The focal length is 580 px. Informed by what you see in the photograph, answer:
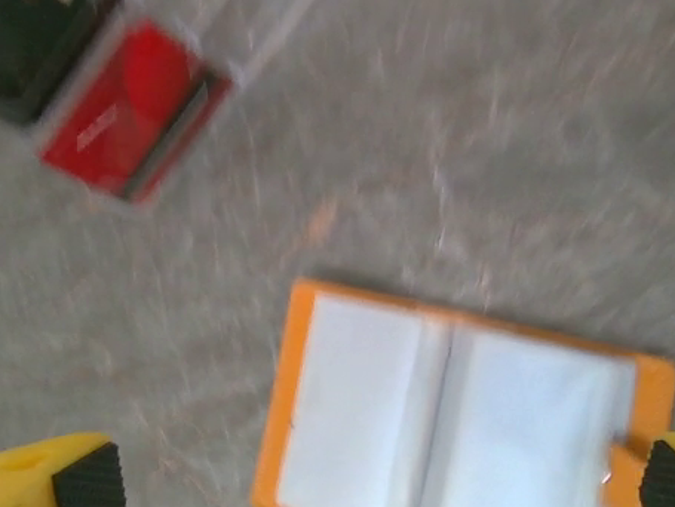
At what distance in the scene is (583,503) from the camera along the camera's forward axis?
0.197 m

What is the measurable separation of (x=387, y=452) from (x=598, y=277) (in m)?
0.109

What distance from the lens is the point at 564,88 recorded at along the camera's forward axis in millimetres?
228

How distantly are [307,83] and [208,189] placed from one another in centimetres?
7.9

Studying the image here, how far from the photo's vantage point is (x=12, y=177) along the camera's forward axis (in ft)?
1.336

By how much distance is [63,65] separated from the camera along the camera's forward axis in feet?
0.985

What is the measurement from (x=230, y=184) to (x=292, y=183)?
0.040 meters

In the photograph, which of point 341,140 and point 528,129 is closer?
point 528,129

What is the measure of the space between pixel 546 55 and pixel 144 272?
0.781 ft

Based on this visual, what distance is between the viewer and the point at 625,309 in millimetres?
208

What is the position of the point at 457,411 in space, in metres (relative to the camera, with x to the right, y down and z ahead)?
(0.047, 0.062, 0.225)

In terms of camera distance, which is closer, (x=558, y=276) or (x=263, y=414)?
(x=558, y=276)

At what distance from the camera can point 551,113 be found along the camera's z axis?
0.230m

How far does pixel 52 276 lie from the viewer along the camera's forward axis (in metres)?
0.374

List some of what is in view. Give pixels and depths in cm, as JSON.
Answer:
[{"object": "red card", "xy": [129, 114], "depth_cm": 29.8}, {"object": "dark card", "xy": [9, 17], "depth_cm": 27.6}, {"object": "card holder", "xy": [456, 446], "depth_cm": 22.3}]

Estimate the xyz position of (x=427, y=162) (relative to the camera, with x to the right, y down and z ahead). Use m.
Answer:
(0.040, -0.040, 0.255)

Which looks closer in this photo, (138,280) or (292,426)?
(292,426)

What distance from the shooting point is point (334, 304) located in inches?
10.22
